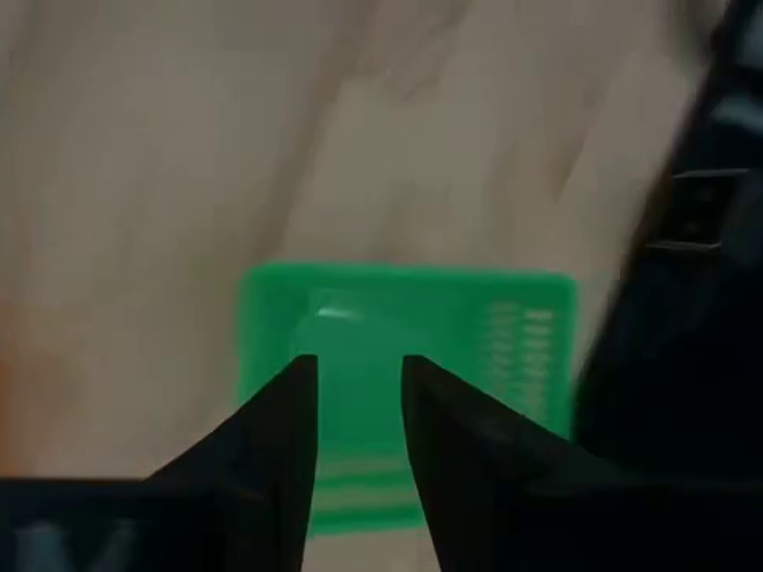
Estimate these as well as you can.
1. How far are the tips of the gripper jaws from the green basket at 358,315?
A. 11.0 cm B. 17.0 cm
B
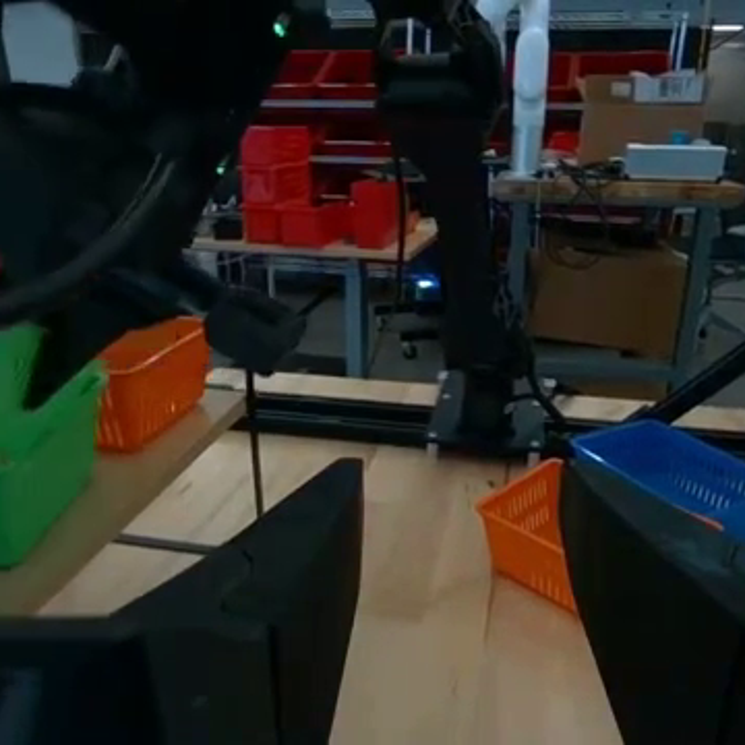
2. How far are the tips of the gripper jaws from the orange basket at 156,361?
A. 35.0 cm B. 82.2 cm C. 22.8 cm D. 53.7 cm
A
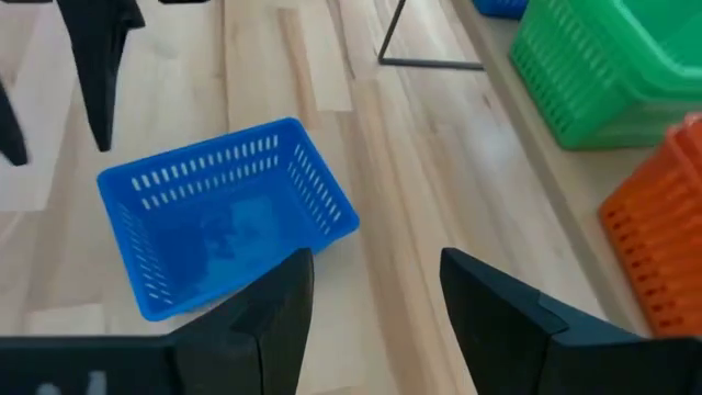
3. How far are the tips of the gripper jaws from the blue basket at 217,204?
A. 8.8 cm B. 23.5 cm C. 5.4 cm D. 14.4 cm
B
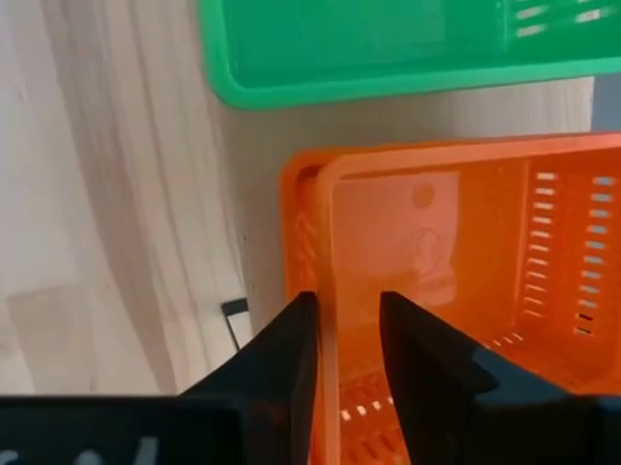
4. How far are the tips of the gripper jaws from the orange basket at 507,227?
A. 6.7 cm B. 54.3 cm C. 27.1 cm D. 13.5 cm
D
